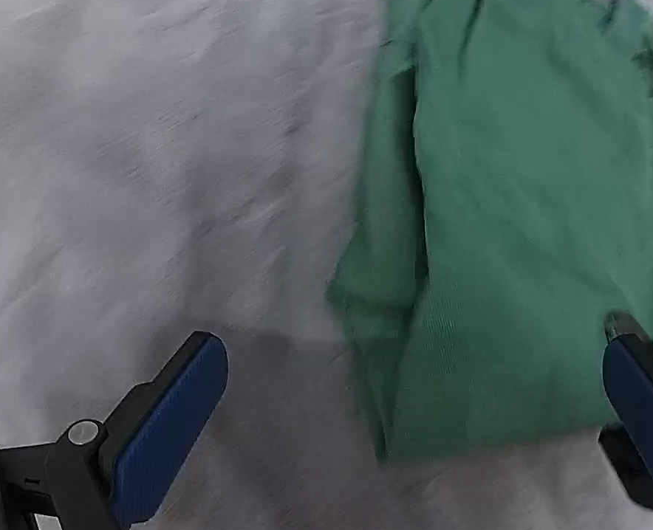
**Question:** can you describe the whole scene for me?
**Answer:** a wrinkled grey cloth covers the surface, and a green piece of fabric with some folds lies on the right side. two black gripper fingers with blue pads come in from the lower left and the right edge.

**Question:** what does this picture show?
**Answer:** a piece of green fabric lies on a wrinkled grey cloth surface, with black and blue gripper fingers at the edges.

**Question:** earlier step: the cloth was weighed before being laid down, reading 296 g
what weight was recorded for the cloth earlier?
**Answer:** it was 296 g.

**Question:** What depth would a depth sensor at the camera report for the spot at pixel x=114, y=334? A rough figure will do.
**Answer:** Roughly 127mm.

